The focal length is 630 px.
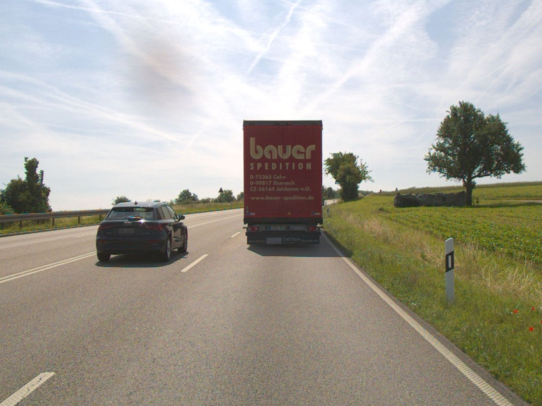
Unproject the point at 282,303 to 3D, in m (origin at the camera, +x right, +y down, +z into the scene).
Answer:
(0.17, 1.42, 9.30)

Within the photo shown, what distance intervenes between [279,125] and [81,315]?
12.3m

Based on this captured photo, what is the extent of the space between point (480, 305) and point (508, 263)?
11.3 m

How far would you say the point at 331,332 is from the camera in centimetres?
725

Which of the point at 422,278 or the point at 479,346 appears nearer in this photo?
the point at 479,346

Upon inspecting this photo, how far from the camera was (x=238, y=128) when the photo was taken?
1953 centimetres

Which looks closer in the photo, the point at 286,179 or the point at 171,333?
the point at 171,333

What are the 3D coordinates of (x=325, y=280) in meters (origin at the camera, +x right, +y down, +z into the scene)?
(1.05, 1.42, 12.03)

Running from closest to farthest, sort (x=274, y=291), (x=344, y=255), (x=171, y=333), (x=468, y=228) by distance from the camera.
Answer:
(x=171, y=333), (x=274, y=291), (x=344, y=255), (x=468, y=228)

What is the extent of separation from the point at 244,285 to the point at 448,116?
69.6m

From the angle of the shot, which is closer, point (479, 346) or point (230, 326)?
point (479, 346)

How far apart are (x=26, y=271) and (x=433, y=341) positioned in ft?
31.2

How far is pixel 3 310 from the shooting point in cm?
858

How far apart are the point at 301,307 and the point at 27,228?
24.8 meters

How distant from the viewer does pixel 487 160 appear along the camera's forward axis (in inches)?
2774

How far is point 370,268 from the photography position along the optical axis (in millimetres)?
13763

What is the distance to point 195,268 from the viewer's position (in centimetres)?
1412

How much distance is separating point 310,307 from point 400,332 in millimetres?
1881

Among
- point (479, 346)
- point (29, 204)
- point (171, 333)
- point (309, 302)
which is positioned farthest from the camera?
point (29, 204)

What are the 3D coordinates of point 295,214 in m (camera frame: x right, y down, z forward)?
(0.77, 0.34, 19.82)

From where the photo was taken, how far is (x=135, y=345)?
6.65 m

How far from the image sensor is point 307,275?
498 inches

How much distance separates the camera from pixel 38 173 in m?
38.1
